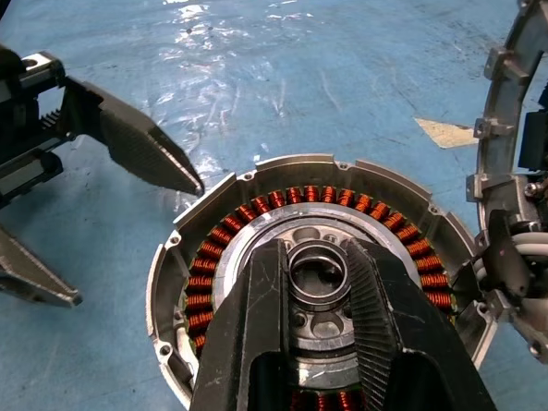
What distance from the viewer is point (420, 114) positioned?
0.208 m

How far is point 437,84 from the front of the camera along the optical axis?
0.749ft

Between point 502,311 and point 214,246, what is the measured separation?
7.9 centimetres

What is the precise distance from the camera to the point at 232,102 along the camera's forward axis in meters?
0.224

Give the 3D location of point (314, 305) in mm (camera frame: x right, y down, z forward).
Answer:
(10, 25, 91)

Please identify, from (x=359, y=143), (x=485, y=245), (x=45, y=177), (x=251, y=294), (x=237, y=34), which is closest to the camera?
(x=251, y=294)

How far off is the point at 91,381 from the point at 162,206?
0.256 feet

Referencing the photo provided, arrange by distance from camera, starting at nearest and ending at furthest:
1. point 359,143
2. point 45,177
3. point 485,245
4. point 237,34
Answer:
point 485,245
point 45,177
point 359,143
point 237,34

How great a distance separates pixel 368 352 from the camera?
73 millimetres

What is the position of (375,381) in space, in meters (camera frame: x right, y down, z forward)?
(0.019, 0.033, 0.067)

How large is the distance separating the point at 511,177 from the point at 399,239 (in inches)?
1.40

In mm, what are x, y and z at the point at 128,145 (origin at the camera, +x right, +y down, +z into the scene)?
(-57, -24, 144)

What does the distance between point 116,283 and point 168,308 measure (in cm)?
5.2

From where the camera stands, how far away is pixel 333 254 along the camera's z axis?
0.331ft

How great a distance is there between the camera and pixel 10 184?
5.76 inches

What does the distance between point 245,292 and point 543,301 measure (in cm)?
6.3

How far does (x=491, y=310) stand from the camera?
3.62 inches

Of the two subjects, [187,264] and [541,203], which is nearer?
[541,203]

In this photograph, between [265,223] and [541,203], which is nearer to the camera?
[541,203]

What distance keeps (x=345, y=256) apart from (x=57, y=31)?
0.341 meters

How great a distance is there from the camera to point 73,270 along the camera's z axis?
5.79 inches

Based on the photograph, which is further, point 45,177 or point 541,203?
point 45,177

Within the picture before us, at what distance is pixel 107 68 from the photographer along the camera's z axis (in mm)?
263
